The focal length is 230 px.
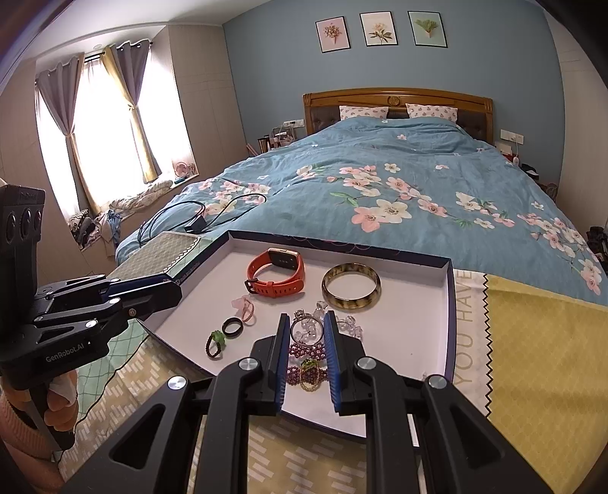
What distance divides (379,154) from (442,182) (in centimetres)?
30.4

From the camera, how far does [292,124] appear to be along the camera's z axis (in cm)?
221.1

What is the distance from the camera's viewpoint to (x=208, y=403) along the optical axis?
0.208 ft

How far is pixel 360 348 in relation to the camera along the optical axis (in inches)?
3.64

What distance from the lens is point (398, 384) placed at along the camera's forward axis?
2.61 inches

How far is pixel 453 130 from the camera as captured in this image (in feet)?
4.033

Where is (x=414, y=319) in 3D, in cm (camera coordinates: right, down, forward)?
(10.1, 5.3, 19.7)

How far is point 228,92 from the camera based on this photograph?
2129mm

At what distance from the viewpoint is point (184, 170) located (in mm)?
2165

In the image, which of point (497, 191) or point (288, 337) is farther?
point (497, 191)

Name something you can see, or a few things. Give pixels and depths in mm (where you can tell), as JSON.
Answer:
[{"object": "purple beads", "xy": [306, 351], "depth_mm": 180}, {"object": "green-stone ring", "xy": [217, 342]}, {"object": "silver ring", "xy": [306, 329]}]

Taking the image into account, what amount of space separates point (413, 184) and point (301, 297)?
2.099 feet

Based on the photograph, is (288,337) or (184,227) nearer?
(288,337)

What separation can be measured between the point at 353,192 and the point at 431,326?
43.2 centimetres

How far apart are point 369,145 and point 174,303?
1.174m

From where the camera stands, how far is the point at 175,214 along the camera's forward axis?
0.786 metres

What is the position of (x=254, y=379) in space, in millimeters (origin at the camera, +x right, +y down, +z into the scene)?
(-18, 41, 73)
